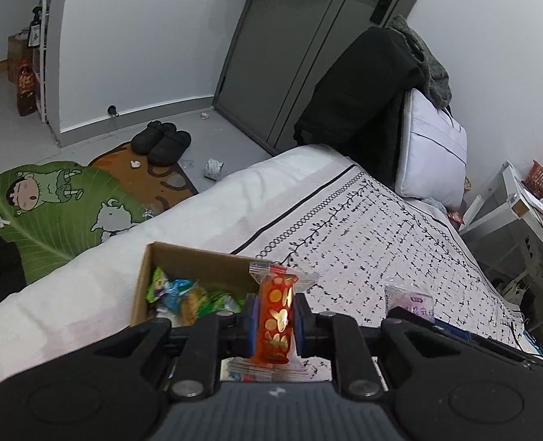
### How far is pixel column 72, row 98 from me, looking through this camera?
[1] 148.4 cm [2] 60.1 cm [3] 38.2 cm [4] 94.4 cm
4

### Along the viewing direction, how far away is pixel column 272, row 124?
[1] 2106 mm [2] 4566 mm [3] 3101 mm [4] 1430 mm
4

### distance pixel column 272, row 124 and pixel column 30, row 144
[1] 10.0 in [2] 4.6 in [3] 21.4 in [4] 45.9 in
4

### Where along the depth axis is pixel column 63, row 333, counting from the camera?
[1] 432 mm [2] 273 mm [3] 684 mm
2

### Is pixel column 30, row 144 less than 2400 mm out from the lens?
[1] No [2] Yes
2

